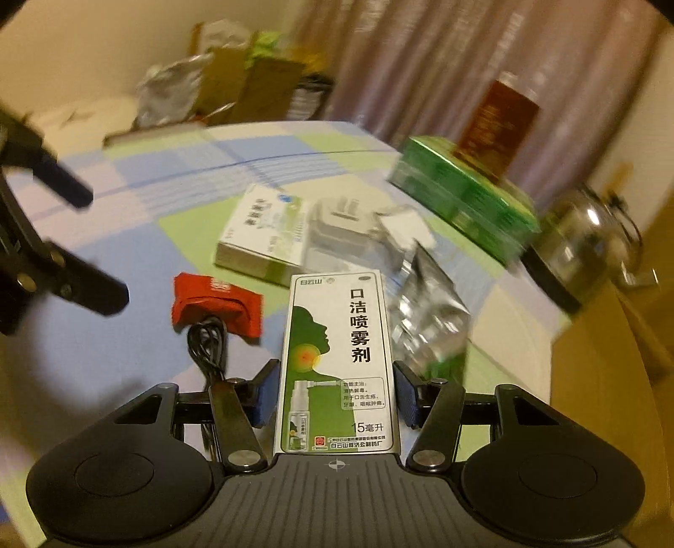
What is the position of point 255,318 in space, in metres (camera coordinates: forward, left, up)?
(0.192, 0.050, -0.016)

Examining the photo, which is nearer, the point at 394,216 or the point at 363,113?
the point at 394,216

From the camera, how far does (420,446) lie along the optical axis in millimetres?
61

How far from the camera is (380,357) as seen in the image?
138 millimetres

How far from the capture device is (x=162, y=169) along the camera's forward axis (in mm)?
290

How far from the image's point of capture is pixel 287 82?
113.3cm

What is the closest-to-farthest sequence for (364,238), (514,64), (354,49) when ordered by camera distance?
(364,238), (514,64), (354,49)

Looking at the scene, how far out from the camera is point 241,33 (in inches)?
42.11

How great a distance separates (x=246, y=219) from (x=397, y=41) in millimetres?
1517

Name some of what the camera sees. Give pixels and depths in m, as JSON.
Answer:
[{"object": "spray box", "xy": [337, 363], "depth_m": 0.138}]

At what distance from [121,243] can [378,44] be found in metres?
1.63

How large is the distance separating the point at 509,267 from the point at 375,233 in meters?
0.28

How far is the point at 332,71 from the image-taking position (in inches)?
55.04

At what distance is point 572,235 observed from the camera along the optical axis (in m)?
0.44

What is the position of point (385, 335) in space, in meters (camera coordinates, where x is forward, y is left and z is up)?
(0.146, -0.023, -0.020)

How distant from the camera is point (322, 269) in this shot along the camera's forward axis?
274 millimetres

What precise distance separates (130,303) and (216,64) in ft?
3.84

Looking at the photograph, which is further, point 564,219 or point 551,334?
point 564,219
